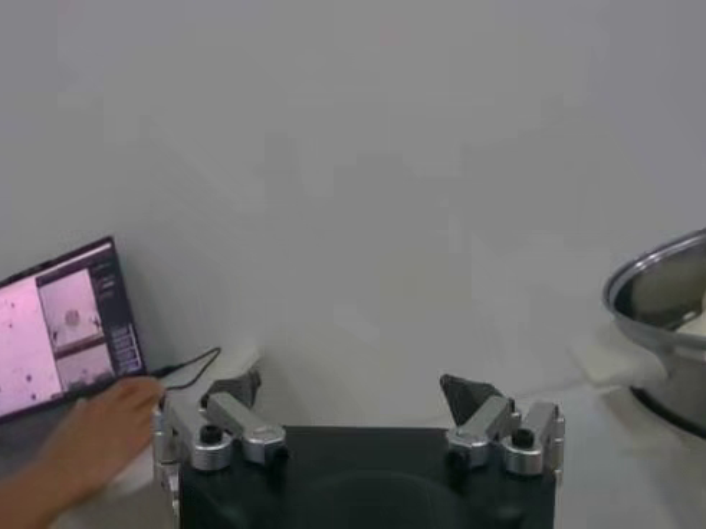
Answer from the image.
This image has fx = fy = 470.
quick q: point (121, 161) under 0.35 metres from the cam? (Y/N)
N
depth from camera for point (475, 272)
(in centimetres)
Close to 69.5 centimetres.
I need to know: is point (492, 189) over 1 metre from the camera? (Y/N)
N
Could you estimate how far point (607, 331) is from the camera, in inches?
Its depth is about 15.2 inches.
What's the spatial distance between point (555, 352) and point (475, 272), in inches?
About 6.5 inches, straight-line.
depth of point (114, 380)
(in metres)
Its depth is about 0.763 metres.
